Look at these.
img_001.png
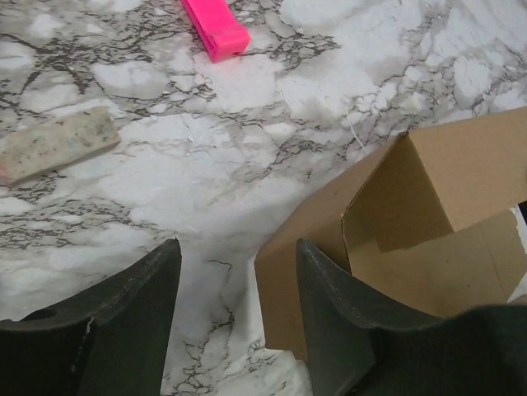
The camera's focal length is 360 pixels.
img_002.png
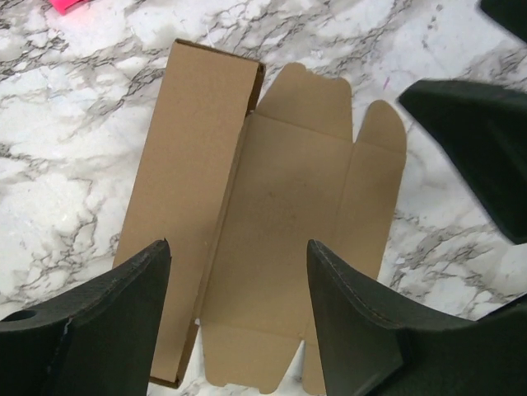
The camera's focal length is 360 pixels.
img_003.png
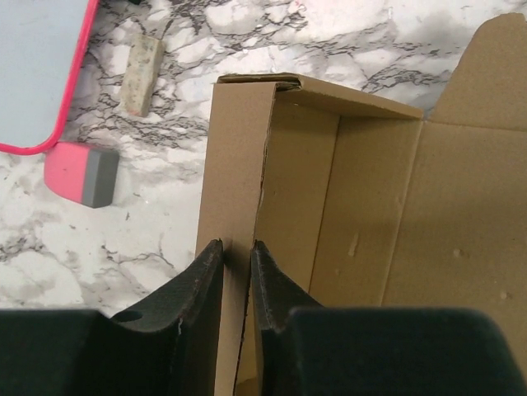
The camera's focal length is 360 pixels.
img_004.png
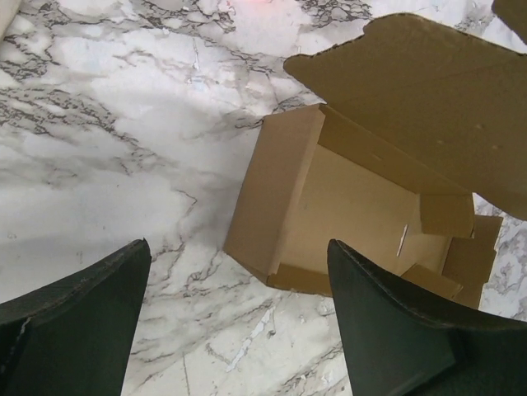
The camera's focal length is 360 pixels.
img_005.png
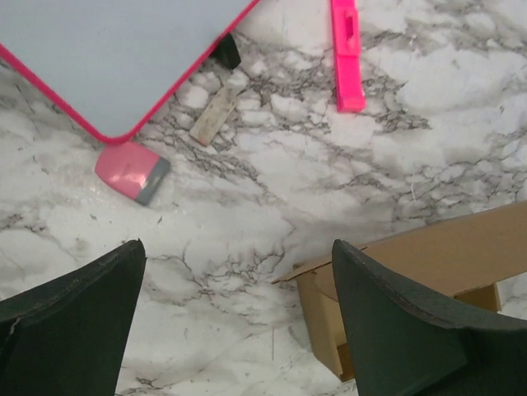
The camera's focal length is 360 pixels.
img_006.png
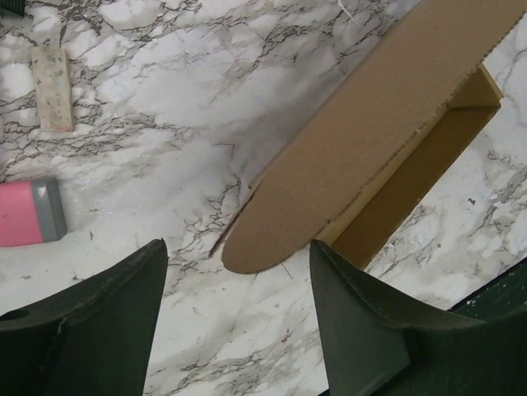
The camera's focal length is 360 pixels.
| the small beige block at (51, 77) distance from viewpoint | 229 mm |
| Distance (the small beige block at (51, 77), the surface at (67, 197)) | 83 mm |
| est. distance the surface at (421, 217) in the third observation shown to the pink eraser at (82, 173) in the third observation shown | 225 mm |
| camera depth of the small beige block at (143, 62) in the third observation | 242 mm |
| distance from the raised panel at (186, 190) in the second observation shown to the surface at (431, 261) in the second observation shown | 240 mm |
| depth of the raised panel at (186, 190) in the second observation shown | 186 mm |
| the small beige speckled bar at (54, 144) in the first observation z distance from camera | 160 mm |
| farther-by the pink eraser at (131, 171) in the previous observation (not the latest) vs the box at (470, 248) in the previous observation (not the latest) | 78 mm |
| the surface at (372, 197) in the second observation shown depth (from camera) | 308 mm |
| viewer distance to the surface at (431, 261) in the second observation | 320 mm |
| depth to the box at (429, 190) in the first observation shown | 157 mm |
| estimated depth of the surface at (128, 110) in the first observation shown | 192 mm |
